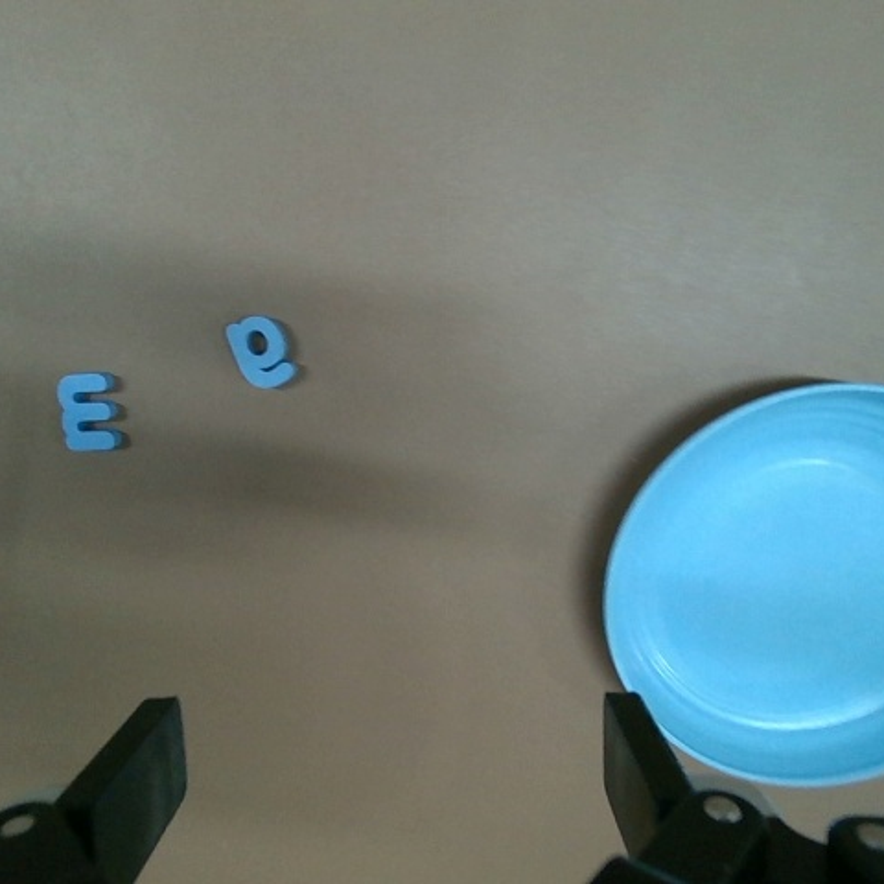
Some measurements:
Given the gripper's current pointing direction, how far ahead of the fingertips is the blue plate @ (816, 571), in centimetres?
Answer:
About 17.3 centimetres along the axis.
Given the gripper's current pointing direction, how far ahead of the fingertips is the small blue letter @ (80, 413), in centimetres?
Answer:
About 17.5 centimetres along the axis.
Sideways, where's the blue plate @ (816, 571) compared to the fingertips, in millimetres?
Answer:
192 millimetres to the right, roughly.
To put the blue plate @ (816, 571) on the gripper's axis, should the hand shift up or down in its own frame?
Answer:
In the gripper's own frame, the vertical direction toward the blue plate @ (816, 571) is down.
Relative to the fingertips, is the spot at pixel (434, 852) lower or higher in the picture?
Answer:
In the picture, the spot at pixel (434, 852) appears lower than the fingertips.
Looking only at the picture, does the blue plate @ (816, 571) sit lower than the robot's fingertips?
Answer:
No.
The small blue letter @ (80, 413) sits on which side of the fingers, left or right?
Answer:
It's left for the small blue letter @ (80, 413).
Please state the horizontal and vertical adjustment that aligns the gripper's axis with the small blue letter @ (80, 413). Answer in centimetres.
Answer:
The gripper should go 15.6 centimetres to the left and 5.5 centimetres up.
